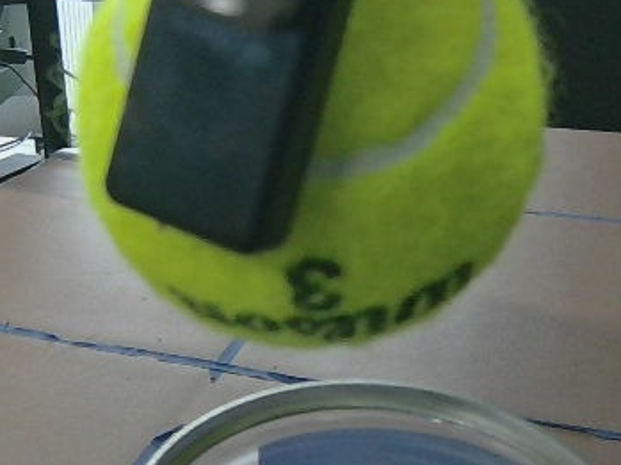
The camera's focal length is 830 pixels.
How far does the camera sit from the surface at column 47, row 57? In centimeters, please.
118.3 cm
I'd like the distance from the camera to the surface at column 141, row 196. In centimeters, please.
12.7 cm
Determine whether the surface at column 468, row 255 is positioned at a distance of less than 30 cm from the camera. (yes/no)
Yes
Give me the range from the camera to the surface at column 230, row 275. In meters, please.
0.134 m
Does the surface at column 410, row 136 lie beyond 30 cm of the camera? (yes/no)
No
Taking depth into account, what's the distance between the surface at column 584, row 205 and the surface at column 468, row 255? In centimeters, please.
84.0 cm
